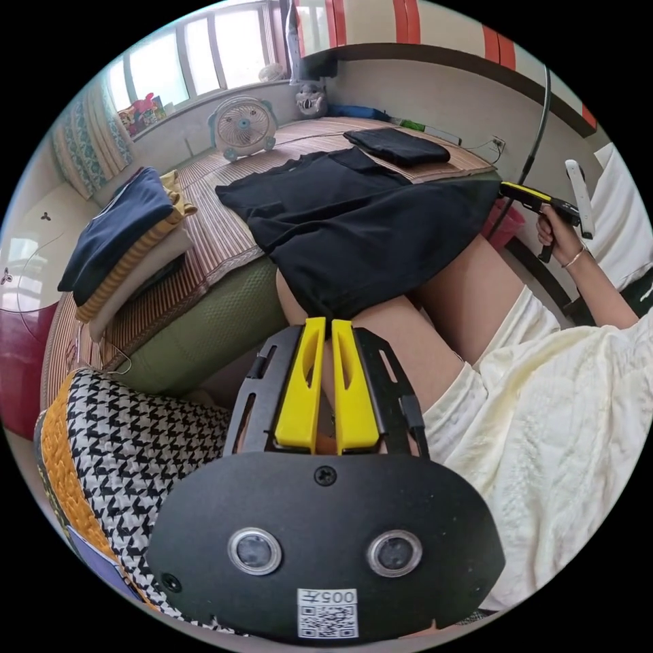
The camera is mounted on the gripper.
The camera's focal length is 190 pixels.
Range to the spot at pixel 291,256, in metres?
0.264 metres
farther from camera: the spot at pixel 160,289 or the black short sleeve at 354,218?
The spot at pixel 160,289
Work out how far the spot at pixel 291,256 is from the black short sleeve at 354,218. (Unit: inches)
4.8 inches
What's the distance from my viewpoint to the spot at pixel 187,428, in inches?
13.9 inches
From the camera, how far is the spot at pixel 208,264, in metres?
0.371 metres
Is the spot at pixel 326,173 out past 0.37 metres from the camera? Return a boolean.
True
